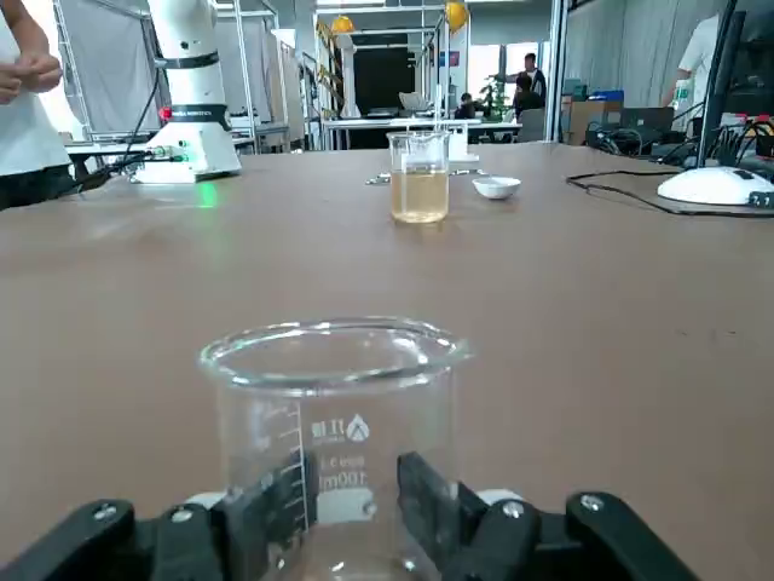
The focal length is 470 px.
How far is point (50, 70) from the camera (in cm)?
97.7
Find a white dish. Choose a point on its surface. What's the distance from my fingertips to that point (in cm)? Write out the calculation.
Where the fingertips would meet: at (362, 456), depth: about 15.6 cm
White dish: at (496, 188), depth: about 65.1 cm
Ahead = object depth - fingertip depth = 65.1 - 15.6 = 49.5 cm
Right of the fingertips: about 15.8 cm
Down from the fingertips: about -20.0 cm
Distance = sqrt(ahead^2 + right^2 + down^2) = sqrt(49.5^2 + 15.8^2 + (-20.0)^2) = 55.7 cm
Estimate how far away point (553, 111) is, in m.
1.61
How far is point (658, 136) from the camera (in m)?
1.25
